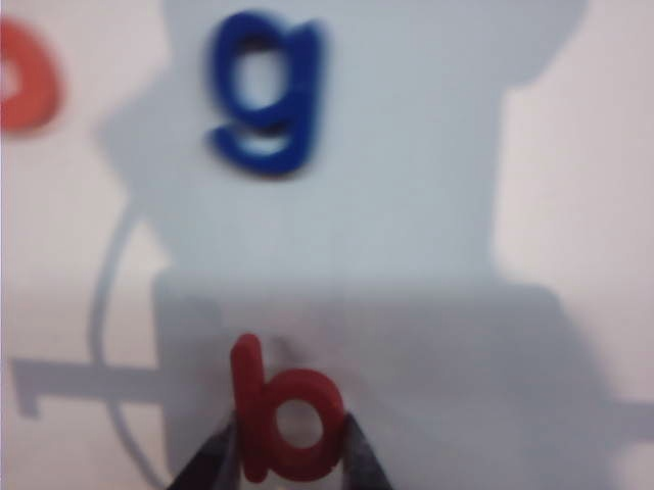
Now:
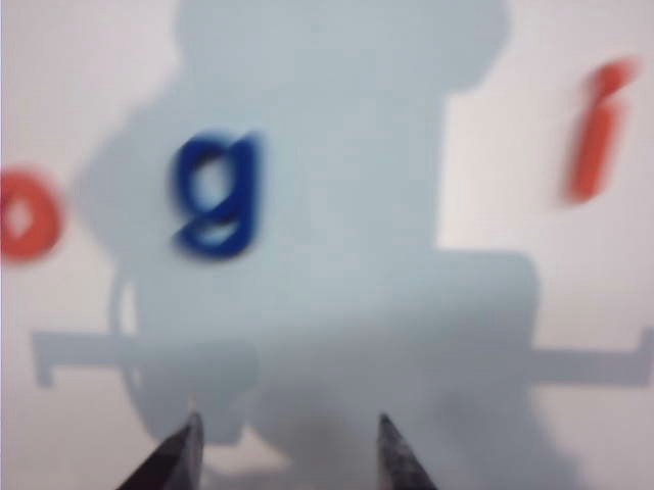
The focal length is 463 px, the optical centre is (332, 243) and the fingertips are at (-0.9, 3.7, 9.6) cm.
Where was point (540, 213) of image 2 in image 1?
out of view
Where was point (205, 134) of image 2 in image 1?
[256, 12]
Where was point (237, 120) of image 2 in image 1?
out of view
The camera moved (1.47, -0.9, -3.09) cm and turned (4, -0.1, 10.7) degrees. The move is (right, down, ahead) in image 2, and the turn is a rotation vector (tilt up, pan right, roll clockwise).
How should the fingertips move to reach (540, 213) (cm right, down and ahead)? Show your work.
Match in image 1: out of view, so can't triangulate
Depth ≈ 12.7 cm
Right of the camera = (x − centre x) × depth / focal length = (540 − 332) × 12.7 / 463 = 5.7 cm
Down from the camera = (y − centre y) × depth / focal length = (213 − 243) × 12.7 / 463 = -0.8 cm
From the fingertips = (right, down, depth) − fingertips = (5.7, -0.8, 12.7) − (-0.9, 3.7, 9.6) = (6.6, -4.5, 3.1) cm
Between the fingers? no
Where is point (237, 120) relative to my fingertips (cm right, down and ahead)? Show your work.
Match in image 1: out of view, so can't triangulate
Depth ≈ 12.6 cm
Right of the camera = (x − centre x) × depth / focal length = (237 − 332) × 12.6 / 463 = -2.6 cm
Down from the camera = (y − centre y) × depth / focal length = (120 − 243) × 12.6 / 463 = -3.3 cm
From the fingertips = (right, down, depth) − fingertips = (-2.6, -3.3, 12.6) − (-0.9, 3.7, 9.6) = (-1.7, -7.0, 3.0) cm
Between the fingers? no
